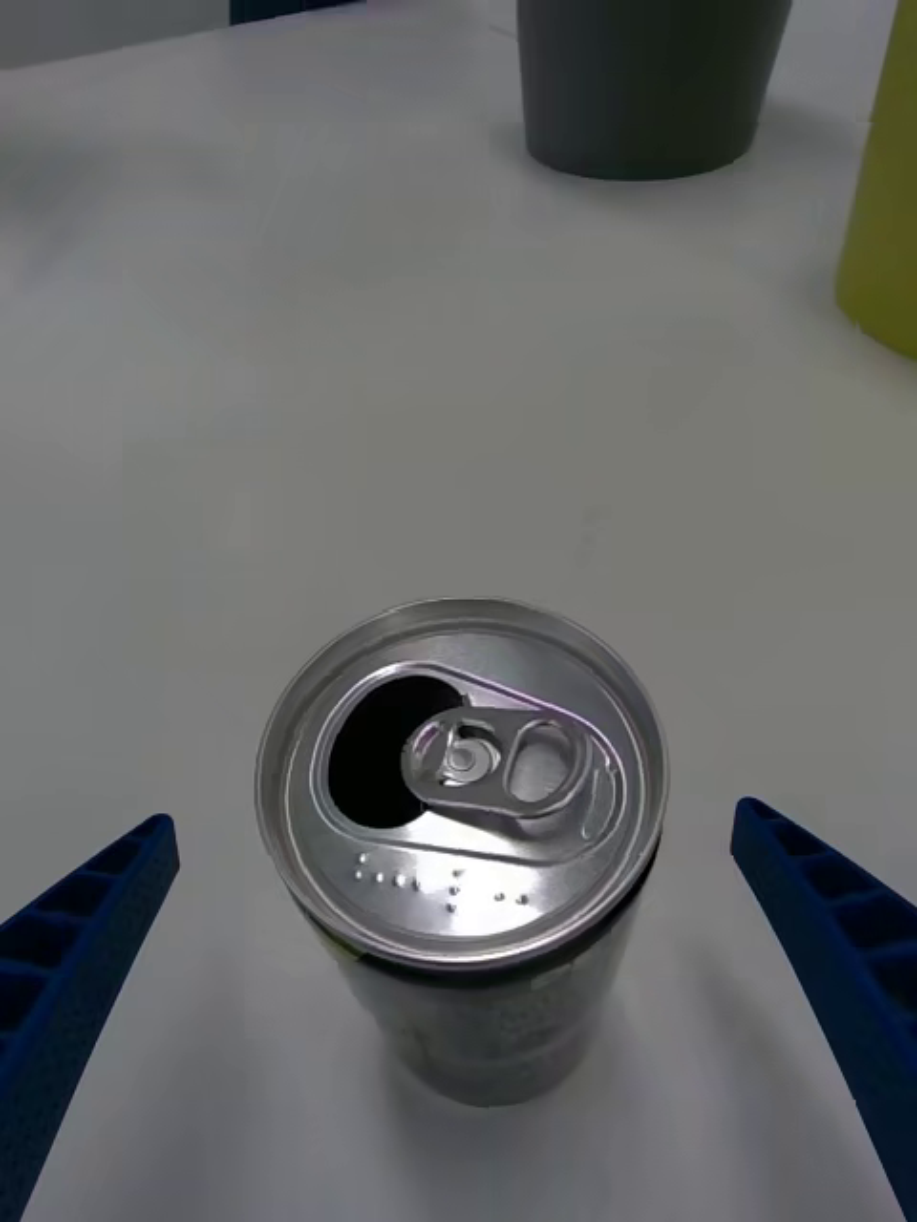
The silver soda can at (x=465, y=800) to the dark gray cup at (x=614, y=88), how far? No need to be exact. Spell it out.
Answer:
fifty centimetres
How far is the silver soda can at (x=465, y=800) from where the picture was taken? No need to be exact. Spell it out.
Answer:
nine centimetres
